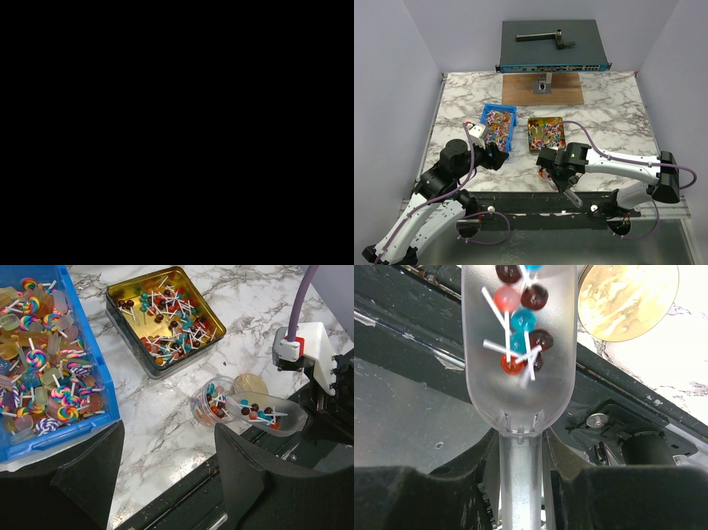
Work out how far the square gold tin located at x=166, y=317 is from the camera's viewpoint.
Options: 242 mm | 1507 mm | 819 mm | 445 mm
445 mm
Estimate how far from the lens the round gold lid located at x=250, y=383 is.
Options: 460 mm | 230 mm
460 mm
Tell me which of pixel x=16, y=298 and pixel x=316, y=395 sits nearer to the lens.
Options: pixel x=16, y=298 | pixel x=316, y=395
pixel x=316, y=395
